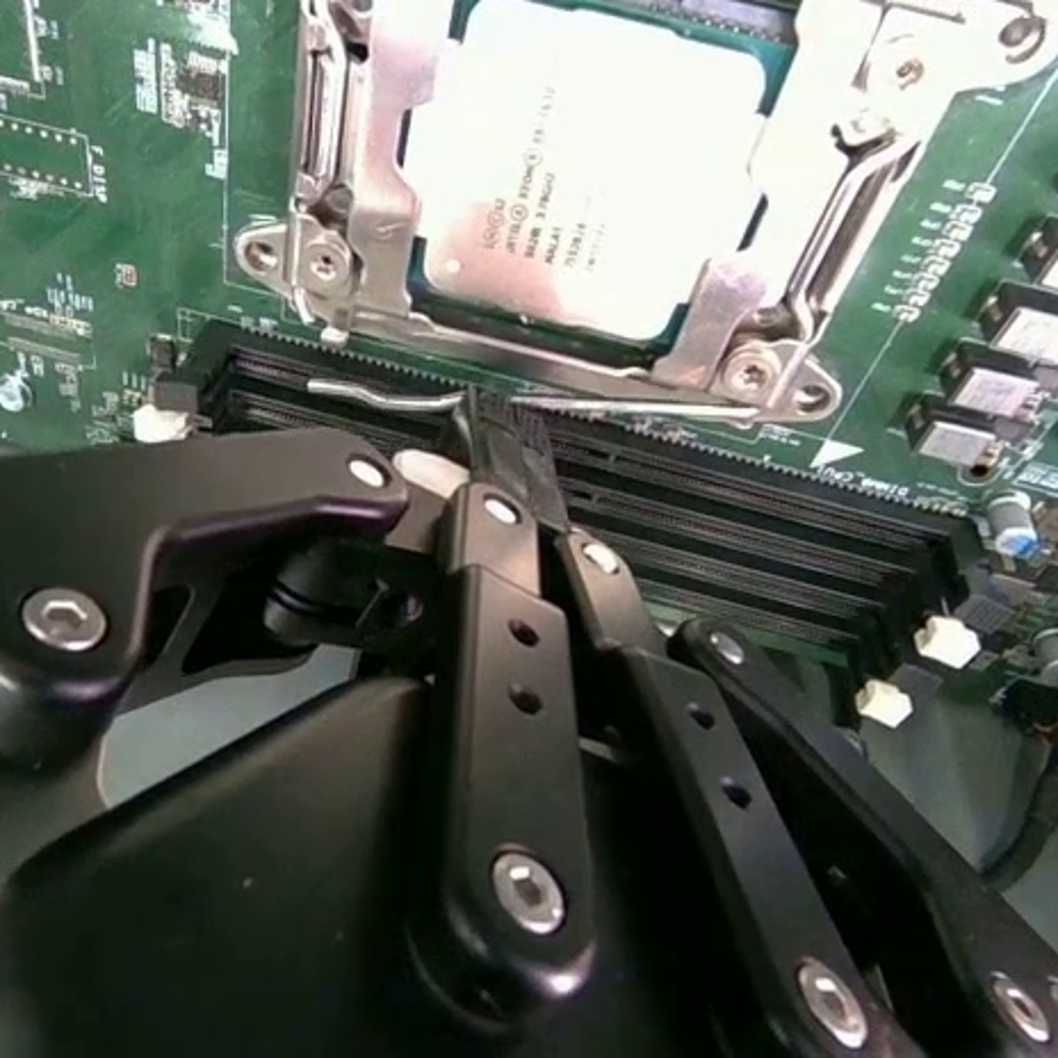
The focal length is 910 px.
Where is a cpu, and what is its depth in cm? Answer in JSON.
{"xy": [591, 160], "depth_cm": 12.1}
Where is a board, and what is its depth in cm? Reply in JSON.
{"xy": [55, 235], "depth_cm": 15.8}
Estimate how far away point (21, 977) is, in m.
0.051
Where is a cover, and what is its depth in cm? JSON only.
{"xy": [359, 178], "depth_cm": 13.1}
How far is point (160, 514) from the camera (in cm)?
8.8
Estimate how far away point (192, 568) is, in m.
0.093
